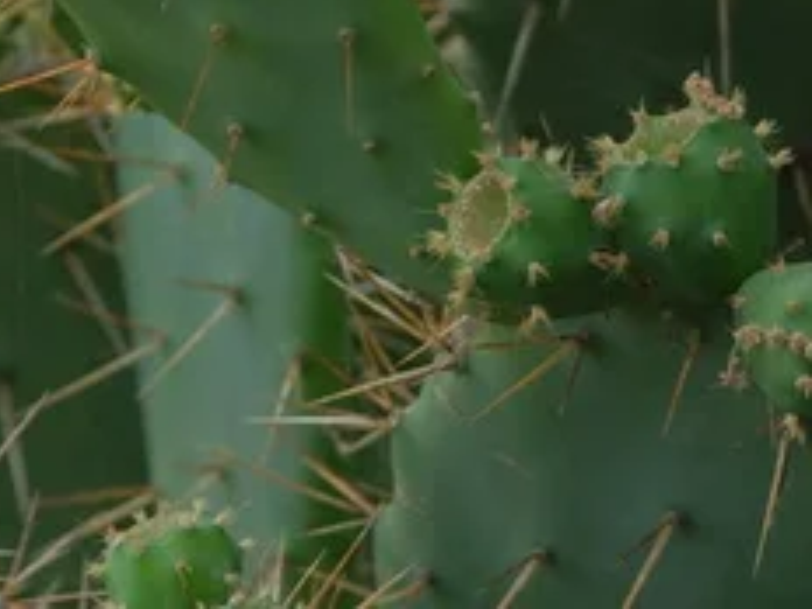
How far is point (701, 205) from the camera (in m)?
1.369
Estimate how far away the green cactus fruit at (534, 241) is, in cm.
137.8
